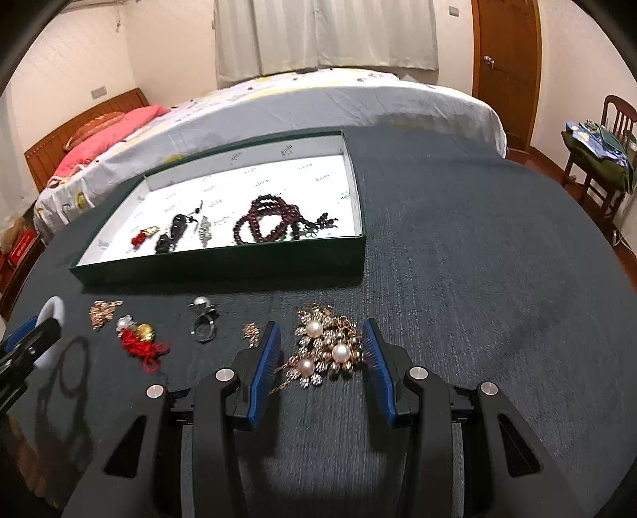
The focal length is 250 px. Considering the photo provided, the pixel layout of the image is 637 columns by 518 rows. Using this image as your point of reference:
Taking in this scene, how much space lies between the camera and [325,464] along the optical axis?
0.294 ft

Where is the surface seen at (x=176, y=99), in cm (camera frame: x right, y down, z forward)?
(-127.2, -147.3, 146.8)

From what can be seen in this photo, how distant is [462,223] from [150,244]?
1.041 feet

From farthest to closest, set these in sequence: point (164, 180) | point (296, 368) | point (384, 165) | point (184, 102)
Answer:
1. point (184, 102)
2. point (164, 180)
3. point (384, 165)
4. point (296, 368)

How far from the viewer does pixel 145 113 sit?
102.4 cm

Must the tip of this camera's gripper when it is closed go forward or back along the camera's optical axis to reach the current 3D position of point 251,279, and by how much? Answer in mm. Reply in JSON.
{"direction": "forward", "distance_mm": 39}

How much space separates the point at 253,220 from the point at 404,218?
0.439 feet

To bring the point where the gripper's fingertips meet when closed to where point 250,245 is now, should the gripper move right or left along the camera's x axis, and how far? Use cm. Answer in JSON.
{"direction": "left", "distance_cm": 4.4}

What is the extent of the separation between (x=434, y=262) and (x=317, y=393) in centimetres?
12.0

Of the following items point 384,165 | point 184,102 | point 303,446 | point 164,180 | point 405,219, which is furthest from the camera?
point 184,102

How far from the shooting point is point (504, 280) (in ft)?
0.476

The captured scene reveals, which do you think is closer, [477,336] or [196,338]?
[477,336]

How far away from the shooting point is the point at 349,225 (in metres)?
0.199

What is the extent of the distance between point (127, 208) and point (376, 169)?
1.176ft

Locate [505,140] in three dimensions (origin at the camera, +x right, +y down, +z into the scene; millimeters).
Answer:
(463, -321, 420)

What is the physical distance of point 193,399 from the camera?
0.221 ft

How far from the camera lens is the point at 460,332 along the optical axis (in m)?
0.127

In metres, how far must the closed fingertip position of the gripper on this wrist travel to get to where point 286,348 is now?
0.025

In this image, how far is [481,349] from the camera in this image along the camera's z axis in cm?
11.7

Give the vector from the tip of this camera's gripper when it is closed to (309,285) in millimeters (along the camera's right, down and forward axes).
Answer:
(-9, -25, 35)

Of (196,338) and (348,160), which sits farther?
(348,160)

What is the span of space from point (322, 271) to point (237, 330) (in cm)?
6.8

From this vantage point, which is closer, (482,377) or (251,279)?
(482,377)

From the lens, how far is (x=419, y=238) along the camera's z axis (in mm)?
183

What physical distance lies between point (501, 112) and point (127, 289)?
102.05 inches

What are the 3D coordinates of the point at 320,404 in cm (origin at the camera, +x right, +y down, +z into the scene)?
(-0.1, 7.1, 11.2)

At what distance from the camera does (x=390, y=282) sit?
15.9cm
